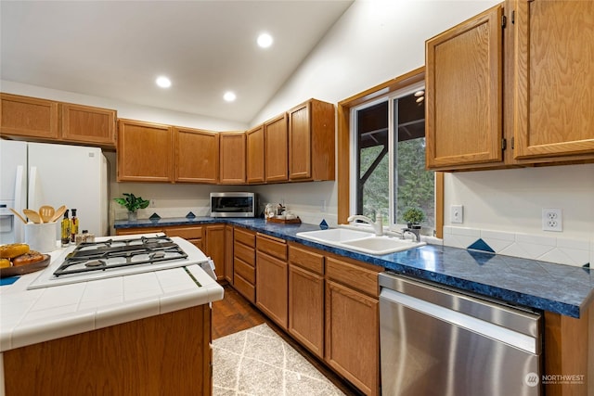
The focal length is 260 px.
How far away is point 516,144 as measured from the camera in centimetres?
120

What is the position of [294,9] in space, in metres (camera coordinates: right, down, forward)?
(-0.02, -1.78, 2.48)

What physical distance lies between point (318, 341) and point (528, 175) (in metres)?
1.66

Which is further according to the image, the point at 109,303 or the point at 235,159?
the point at 235,159

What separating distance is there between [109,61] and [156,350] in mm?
3071

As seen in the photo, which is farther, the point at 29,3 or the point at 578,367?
the point at 29,3

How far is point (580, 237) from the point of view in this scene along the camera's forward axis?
4.21 ft

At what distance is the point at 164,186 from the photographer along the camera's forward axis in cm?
380

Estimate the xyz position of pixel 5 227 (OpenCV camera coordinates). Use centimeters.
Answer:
(-246, 25, 221)

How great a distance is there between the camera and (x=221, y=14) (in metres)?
2.44

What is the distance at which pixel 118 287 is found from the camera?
0.94m

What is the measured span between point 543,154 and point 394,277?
85 centimetres

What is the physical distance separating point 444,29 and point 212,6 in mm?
1938

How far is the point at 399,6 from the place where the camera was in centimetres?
207

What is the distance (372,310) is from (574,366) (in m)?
0.79

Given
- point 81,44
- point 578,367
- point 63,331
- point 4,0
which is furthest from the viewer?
point 81,44

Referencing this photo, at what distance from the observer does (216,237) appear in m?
3.49

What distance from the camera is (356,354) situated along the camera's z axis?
1.59 metres

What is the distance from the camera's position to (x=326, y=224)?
2797 mm

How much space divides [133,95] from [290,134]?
7.04 ft

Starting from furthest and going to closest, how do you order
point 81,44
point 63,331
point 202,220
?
point 202,220 > point 81,44 > point 63,331

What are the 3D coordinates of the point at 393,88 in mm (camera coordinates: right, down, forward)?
(806, -910, 2182)
